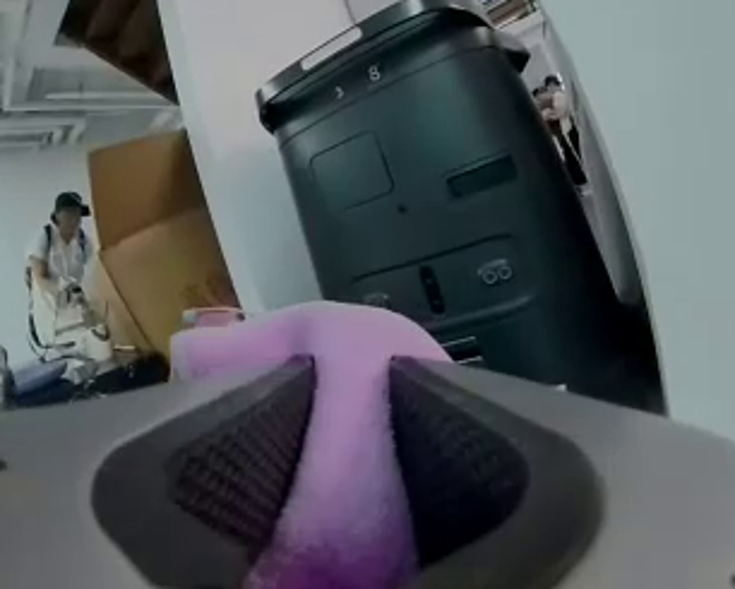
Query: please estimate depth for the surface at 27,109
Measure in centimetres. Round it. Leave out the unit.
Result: 195
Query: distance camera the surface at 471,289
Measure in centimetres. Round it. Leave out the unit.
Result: 62
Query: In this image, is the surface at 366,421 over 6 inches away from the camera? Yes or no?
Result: no
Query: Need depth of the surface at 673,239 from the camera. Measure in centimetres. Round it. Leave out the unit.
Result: 23
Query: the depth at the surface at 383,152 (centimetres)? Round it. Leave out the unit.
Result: 60
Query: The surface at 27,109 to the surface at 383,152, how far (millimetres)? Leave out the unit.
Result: 3230
